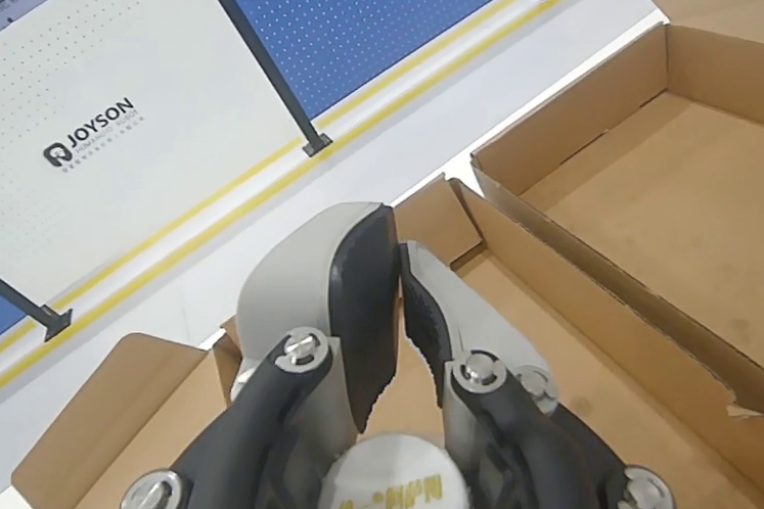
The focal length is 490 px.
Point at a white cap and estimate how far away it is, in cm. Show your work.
Location: (392, 501)
Endpoints: (320, 498), (468, 498)
Apparent size = 468 - 320 = 148 px
Actual size ≈ 2.8 cm
Depth = focal length * actual size / apparent size = 490 * 2.8 / 148 = 9.3 cm
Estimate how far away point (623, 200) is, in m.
0.380
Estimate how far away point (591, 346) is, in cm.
30.9
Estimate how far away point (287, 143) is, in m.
2.373
